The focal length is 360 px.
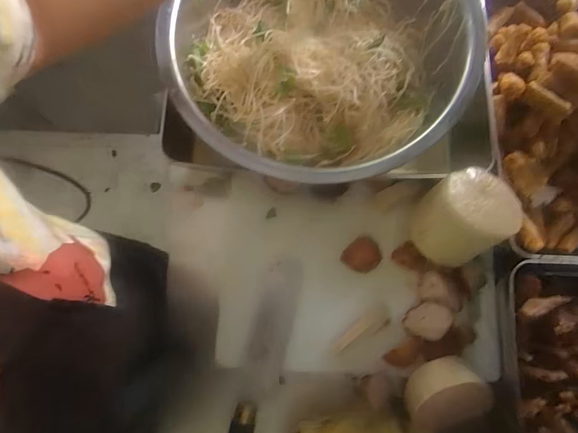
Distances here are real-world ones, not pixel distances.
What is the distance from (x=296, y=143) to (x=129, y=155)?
3.100 ft

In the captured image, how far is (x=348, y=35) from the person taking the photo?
1.453 ft

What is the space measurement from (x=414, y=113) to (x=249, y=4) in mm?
272

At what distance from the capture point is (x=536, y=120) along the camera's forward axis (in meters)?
0.448

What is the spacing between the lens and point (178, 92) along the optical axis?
1.285 feet

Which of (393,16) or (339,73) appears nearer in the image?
(339,73)

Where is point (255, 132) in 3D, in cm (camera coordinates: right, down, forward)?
(-4.1, -10.2, 43.1)

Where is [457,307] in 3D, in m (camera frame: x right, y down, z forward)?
(0.200, 0.108, 0.423)

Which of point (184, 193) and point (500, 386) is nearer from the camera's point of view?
point (500, 386)

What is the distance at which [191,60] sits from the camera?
439 mm

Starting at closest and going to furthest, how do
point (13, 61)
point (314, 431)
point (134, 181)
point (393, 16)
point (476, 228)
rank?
point (13, 61) < point (476, 228) < point (314, 431) < point (393, 16) < point (134, 181)

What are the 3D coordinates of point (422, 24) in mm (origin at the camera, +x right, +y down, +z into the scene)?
(177, -255, 473)

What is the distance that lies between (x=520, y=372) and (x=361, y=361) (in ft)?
0.579

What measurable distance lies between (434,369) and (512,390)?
87 millimetres

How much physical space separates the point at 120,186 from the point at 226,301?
0.939 m

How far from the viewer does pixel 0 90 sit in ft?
0.850

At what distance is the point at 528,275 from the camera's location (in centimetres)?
41.4

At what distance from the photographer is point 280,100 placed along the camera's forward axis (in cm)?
42.4

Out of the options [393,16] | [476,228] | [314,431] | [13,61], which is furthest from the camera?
[393,16]

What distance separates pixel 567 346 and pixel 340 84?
1.294 feet

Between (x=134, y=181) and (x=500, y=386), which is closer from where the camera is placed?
(x=500, y=386)

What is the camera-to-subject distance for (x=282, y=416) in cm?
42.1

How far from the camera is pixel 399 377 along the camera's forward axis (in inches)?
16.71
